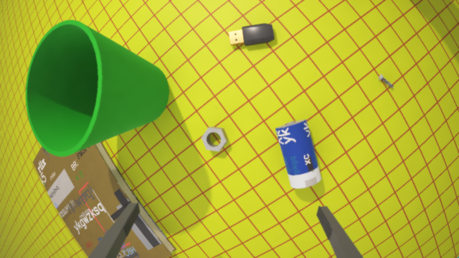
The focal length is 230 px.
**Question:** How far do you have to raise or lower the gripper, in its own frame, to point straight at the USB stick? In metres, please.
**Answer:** 0.101 m up.

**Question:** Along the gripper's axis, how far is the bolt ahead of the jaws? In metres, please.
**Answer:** 0.068 m.

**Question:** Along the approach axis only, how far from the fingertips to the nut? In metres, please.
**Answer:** 0.085 m.

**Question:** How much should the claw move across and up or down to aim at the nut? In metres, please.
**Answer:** 0.018 m to the left, 0.010 m up.

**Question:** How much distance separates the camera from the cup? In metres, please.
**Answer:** 0.171 m.

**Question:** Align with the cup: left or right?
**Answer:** Left.

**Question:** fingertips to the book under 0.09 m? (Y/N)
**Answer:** N.

